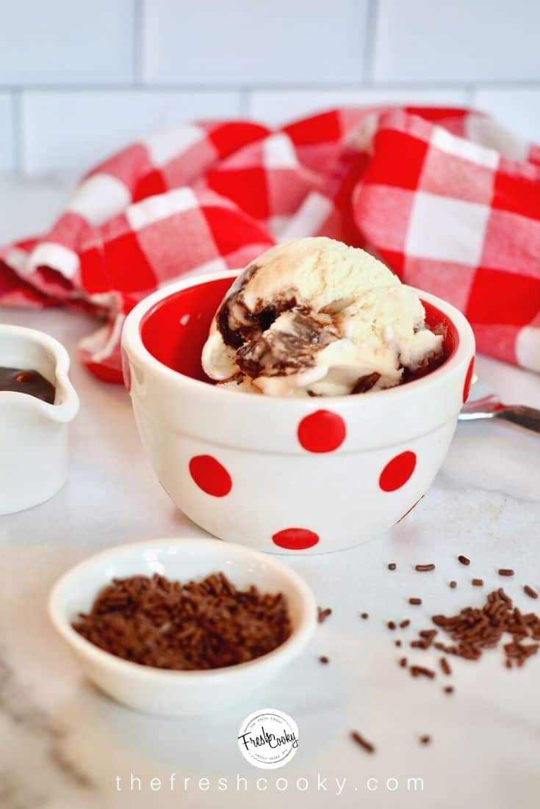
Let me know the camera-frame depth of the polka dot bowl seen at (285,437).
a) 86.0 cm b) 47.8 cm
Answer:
b)
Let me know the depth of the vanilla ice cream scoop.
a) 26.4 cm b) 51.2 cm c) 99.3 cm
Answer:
b)
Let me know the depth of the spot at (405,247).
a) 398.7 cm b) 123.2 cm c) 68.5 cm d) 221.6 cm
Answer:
c)
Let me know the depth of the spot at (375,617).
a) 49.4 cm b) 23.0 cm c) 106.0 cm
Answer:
a)
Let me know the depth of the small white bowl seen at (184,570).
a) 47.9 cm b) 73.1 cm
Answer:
a)
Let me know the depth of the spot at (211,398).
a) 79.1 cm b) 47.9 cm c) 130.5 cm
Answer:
b)
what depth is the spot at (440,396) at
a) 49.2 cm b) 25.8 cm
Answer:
a)
